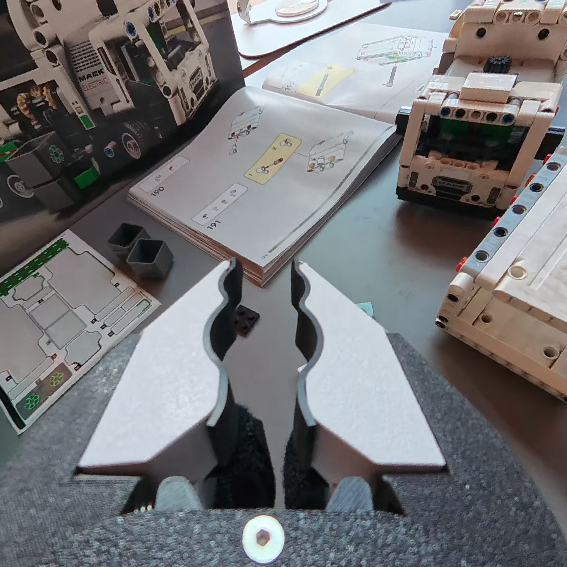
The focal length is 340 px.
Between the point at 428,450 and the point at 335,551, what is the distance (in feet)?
0.093

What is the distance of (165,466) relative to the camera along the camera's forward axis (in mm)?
61

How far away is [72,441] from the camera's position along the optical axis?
6.4cm

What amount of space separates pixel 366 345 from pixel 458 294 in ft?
0.301

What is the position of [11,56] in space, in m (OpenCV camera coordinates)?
(-0.186, -0.152, 0.234)

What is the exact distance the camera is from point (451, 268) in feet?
0.749

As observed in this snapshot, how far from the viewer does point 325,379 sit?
0.081 meters

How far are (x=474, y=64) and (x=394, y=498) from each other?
0.261 m

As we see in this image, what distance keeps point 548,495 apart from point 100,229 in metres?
0.351

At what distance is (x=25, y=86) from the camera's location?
24.6 centimetres

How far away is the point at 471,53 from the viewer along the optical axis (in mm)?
231

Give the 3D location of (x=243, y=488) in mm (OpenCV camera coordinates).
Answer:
(-20, 105, 165)

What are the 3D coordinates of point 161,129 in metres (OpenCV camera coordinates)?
(-0.120, -0.148, 0.340)

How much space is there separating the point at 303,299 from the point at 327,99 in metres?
0.309

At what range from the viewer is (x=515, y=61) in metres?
0.220

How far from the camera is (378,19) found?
465 mm

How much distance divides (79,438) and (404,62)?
448mm

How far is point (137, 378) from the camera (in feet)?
0.258
